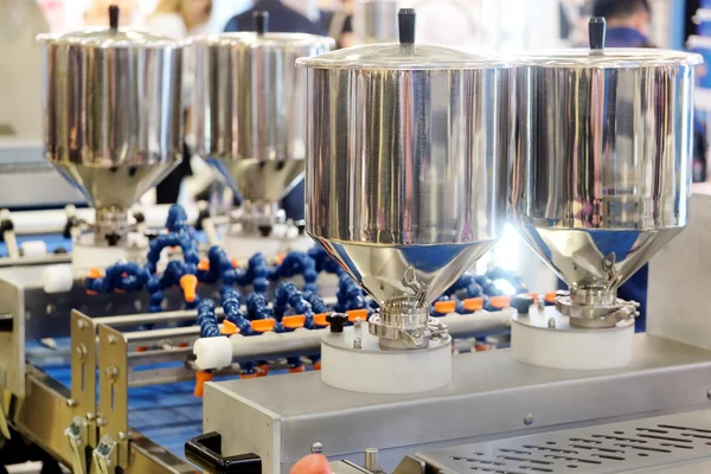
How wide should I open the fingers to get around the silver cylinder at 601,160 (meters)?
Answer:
approximately 0.261 meters
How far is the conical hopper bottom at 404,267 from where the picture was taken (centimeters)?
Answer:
approximately 278.0 centimeters
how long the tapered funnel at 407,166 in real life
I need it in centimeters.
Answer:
approximately 47.6 centimeters
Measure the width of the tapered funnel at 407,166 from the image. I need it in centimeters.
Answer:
approximately 28.0 centimeters
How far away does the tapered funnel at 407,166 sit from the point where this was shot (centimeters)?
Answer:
approximately 270.7 centimeters
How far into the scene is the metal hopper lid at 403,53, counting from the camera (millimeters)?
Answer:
approximately 2738 millimeters
